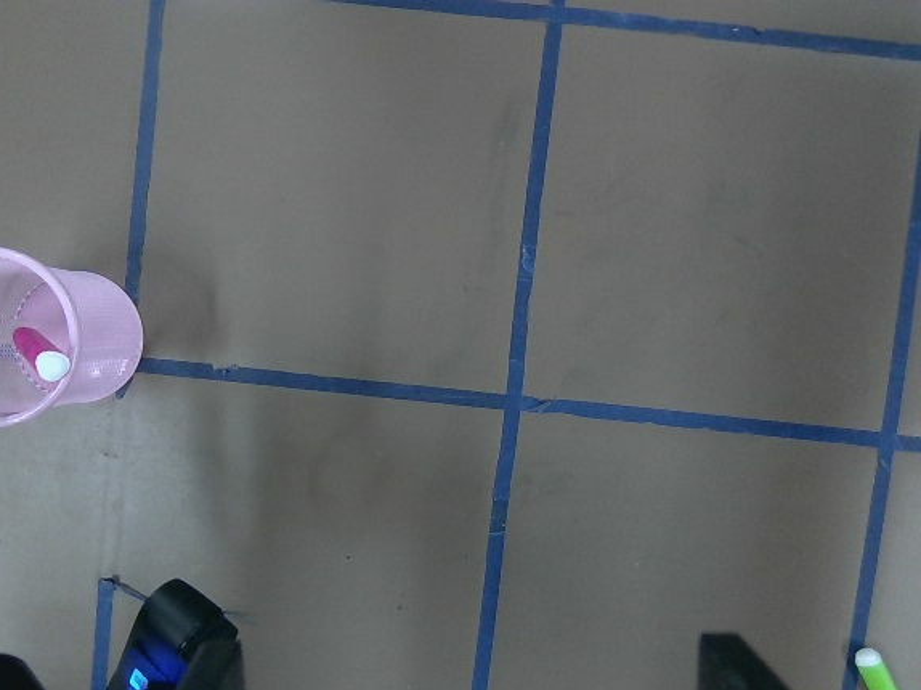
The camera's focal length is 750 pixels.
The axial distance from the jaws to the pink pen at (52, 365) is 20.3cm.
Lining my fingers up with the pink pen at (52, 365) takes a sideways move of 18.5cm to the left.
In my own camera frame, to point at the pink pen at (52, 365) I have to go up.
